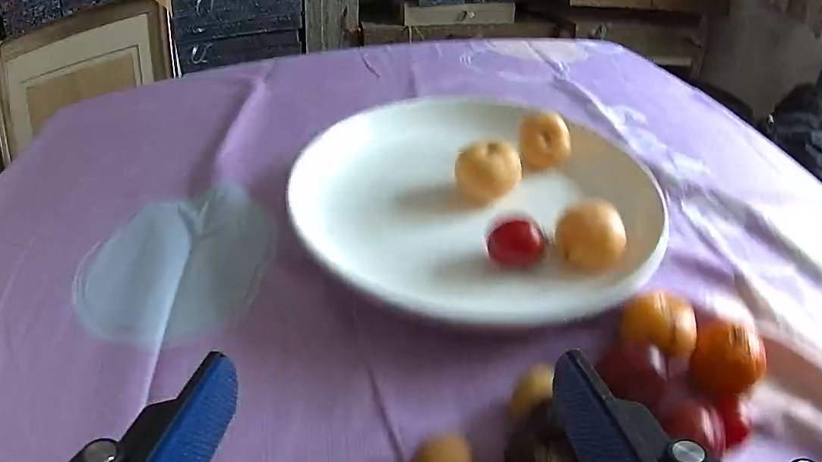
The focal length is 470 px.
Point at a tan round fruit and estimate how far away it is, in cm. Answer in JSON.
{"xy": [590, 233], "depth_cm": 26.0}
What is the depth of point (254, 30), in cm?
125.4
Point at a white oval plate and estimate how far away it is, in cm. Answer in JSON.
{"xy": [379, 213], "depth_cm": 32.2}
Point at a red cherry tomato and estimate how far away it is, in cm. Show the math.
Pixel: (514, 244)
Endpoints: (516, 217), (516, 267)
Apparent span = 267 - 217 = 50 px
Physical span ≈ 3.0 cm
Depth = focal length * physical span / apparent span = 470 * 3.0 / 50 = 28.2 cm
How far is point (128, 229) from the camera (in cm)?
32.7
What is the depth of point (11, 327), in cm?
24.3
